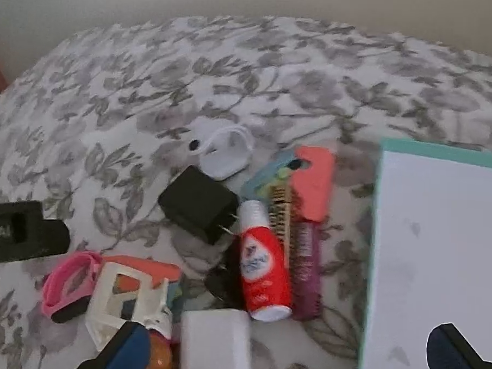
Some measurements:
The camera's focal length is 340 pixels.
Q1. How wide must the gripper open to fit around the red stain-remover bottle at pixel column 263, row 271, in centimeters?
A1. 2.5 centimeters.

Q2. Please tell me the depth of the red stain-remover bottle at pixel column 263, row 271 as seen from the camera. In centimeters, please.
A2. 18.2 centimeters.

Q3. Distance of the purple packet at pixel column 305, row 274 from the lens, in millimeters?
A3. 219 millimeters.

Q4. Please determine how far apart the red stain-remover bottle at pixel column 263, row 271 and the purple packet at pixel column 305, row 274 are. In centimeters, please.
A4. 4.5 centimeters.

